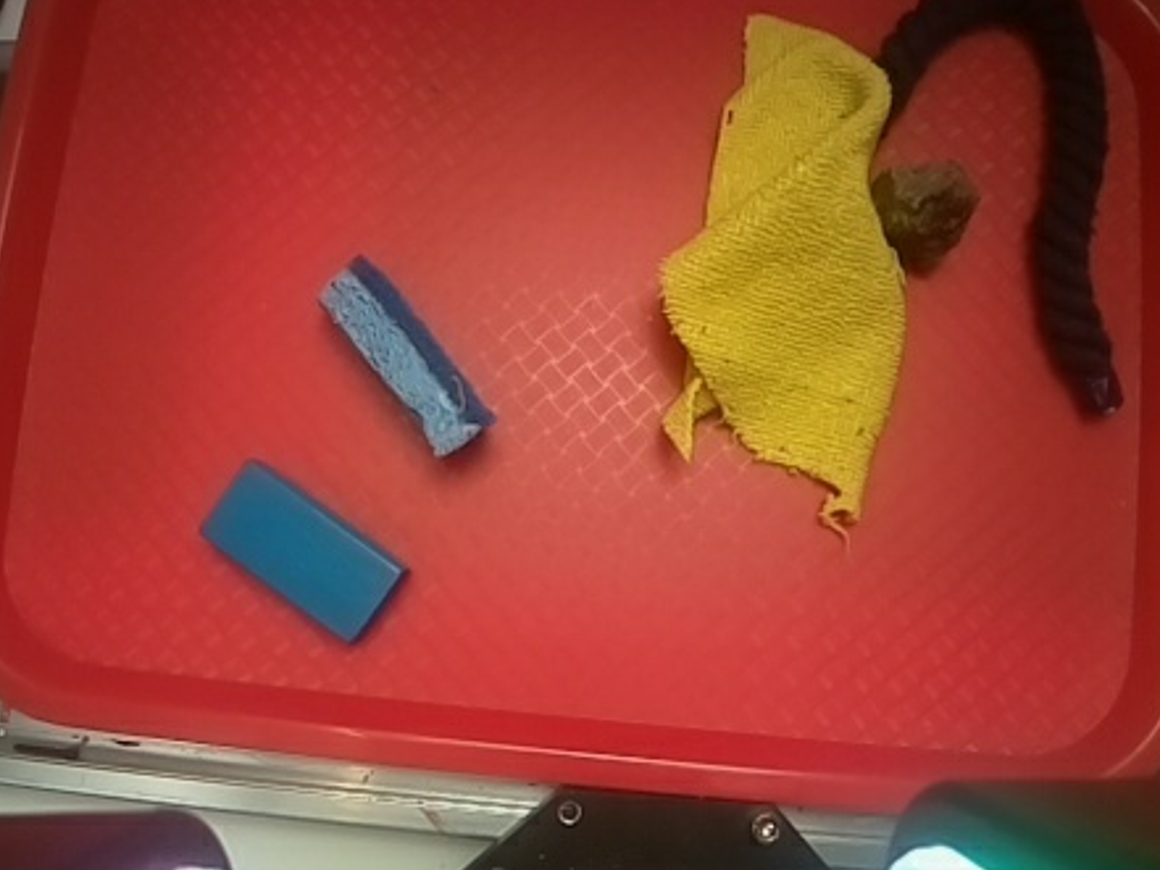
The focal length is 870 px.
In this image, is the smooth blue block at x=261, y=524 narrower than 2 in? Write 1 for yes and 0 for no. 1
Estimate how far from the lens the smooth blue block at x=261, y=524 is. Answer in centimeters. That's 26.4 cm.
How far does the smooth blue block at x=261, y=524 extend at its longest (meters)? 0.059 m end to end.
